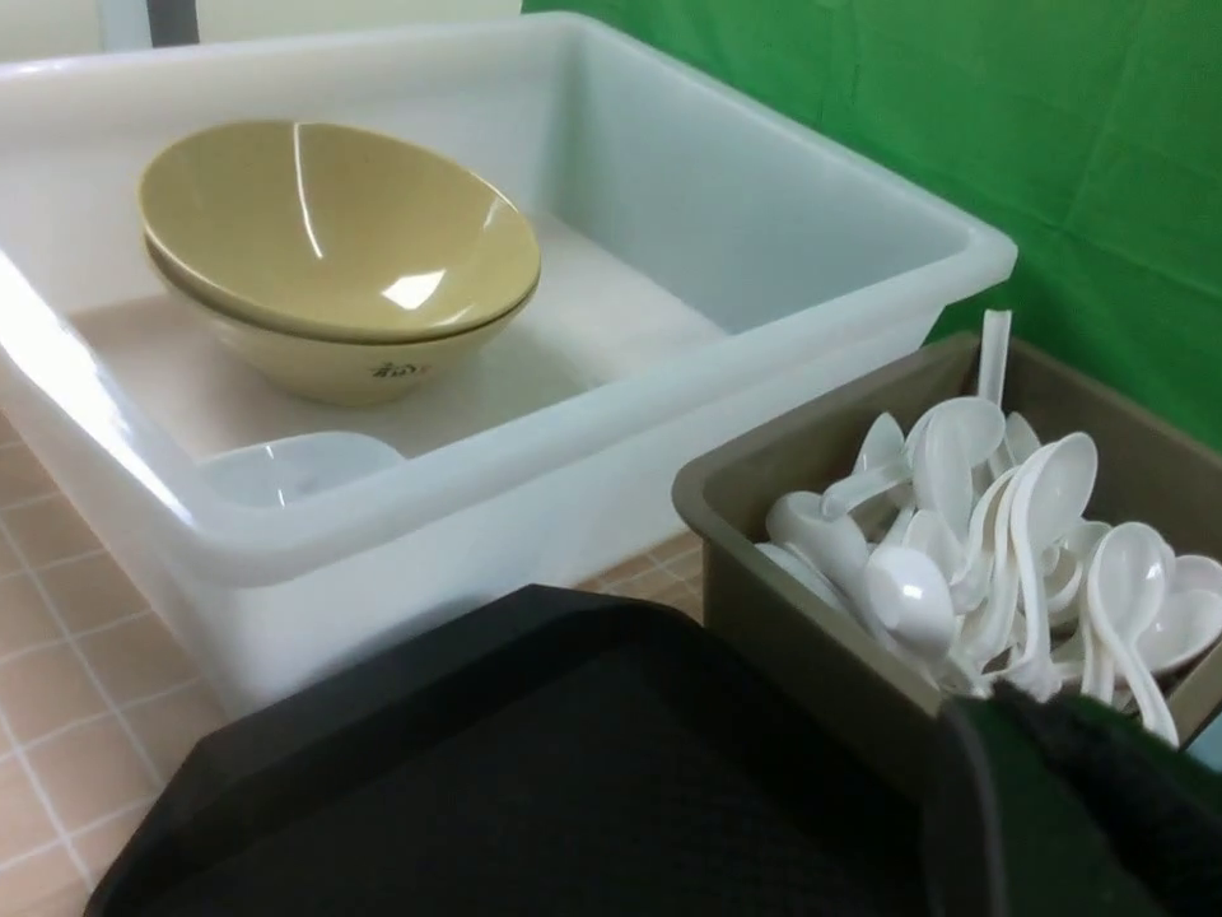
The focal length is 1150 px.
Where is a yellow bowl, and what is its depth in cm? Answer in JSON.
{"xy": [327, 231], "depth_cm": 73.1}
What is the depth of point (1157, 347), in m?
0.661
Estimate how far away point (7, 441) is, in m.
0.602
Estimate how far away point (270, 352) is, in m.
0.602
